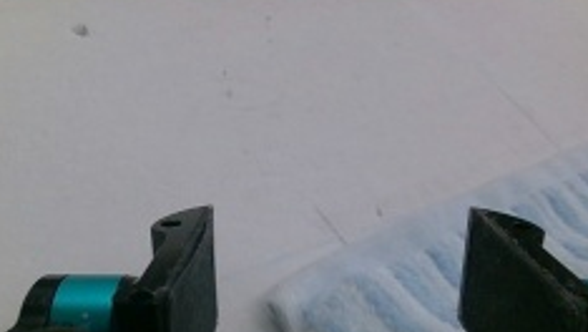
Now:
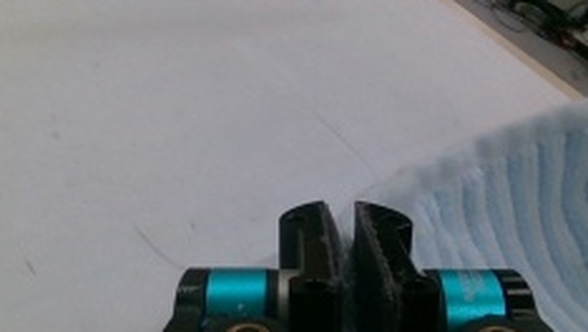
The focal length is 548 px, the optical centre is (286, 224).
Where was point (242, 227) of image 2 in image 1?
[433, 219]
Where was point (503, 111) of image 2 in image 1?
out of view
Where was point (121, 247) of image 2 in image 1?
[303, 231]
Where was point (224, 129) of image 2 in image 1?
[406, 102]
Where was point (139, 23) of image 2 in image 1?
out of view
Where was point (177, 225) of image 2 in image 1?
[362, 209]
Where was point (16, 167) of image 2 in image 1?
[189, 126]
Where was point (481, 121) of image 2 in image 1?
out of view
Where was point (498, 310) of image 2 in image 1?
on the gripper
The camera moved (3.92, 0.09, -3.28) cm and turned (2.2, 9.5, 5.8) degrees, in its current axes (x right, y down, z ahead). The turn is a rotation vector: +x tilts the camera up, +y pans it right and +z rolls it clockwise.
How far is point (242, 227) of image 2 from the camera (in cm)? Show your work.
Match in image 1: (433, 219)
Lens distortion: small
With the camera's turn undone = (433, 219) rotated by (-2.2, -9.5, -5.8) degrees = (339, 230)
Shift in x = 339 - 242 = 97 px
Pixels from centre = 339 - 286 = 53 px
Depth = (focal length * move right - pixels from centre * move ahead) / shift = (548 * 3.92 - 53 * (-3.28)) / 97 = (2148.16 - (-173.84)) / 97 = 2322 / 97 = 23.9 cm
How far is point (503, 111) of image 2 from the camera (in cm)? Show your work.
Match in image 1: out of view, so can't triangulate
Estimated depth ~ 43.9 cm
